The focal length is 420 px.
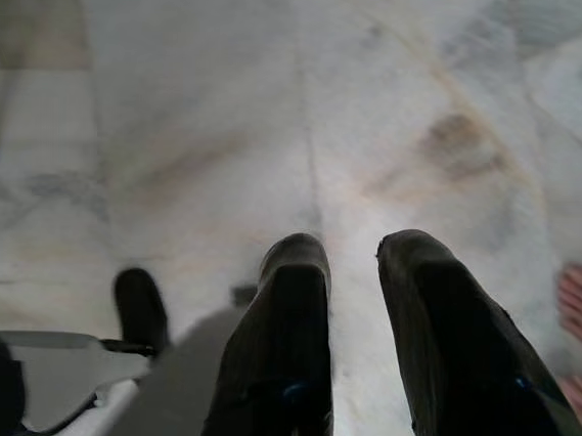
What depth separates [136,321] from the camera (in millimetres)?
620

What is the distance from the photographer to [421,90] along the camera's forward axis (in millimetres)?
614

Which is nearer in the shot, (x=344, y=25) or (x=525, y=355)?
(x=525, y=355)

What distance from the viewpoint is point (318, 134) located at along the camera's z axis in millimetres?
625

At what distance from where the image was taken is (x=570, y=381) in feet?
1.95

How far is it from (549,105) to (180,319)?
0.64 metres

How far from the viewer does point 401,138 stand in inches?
24.31

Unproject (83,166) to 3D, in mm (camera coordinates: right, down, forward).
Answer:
(-330, -82, 658)

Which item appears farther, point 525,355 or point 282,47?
point 282,47

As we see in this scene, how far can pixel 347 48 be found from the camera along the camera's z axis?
61.9 cm

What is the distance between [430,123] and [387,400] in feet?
1.37

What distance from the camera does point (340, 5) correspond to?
61.8 cm

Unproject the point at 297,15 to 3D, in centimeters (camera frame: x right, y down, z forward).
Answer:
(1.0, -30.8, 62.3)

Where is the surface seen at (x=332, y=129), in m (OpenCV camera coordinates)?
(0.064, -0.134, 0.624)

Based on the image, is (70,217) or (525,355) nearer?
(525,355)

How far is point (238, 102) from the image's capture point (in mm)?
633

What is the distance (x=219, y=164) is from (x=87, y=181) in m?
0.21

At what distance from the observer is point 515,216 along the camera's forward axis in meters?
0.61

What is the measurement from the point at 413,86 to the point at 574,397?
498mm

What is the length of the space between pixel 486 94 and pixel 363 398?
488 millimetres

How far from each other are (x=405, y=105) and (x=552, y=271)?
328 millimetres
